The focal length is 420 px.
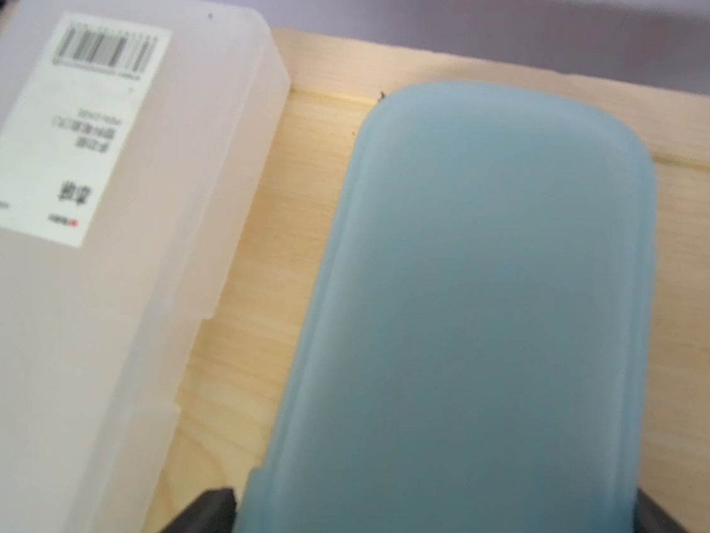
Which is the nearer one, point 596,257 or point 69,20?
point 596,257

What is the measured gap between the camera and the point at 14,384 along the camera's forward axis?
0.10m

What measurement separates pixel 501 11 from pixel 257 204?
248 millimetres

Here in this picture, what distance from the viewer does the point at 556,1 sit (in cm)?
26.3

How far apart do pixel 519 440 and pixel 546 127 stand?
0.07 meters

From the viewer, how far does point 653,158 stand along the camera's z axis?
10.6 centimetres

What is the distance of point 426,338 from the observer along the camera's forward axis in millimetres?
97

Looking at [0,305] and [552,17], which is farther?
[552,17]

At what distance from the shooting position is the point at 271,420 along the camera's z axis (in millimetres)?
111

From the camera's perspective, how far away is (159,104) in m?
0.12

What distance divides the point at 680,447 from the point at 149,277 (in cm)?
12.6

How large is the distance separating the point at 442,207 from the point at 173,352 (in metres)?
0.07

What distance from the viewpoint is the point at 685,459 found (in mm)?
86

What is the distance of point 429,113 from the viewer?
0.363ft

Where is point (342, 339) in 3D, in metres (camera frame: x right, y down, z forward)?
(-0.002, 0.016, 0.101)

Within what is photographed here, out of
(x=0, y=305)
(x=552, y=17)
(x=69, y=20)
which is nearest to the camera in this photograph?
(x=0, y=305)

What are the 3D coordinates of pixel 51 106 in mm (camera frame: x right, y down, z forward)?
(-81, -40, 124)

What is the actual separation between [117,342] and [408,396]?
0.219ft

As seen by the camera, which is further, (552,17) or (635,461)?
(552,17)

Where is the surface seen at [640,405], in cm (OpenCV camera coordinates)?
(6.2, 2.8, 8.6)

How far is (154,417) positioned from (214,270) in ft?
0.12

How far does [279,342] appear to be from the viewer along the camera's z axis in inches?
4.60

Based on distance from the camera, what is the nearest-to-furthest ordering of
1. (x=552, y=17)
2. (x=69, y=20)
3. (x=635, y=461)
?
(x=635, y=461), (x=69, y=20), (x=552, y=17)
